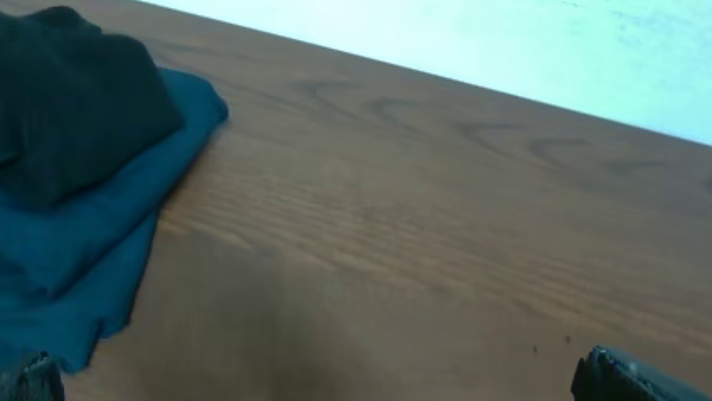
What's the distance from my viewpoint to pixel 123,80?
approximately 0.435 meters
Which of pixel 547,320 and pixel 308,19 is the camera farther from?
pixel 308,19
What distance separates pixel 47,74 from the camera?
approximately 0.395 meters
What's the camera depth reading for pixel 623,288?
approximately 0.563 meters
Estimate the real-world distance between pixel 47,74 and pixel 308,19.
approximately 0.371 meters
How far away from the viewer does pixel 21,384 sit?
approximately 0.080 meters
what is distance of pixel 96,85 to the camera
approximately 0.418 meters
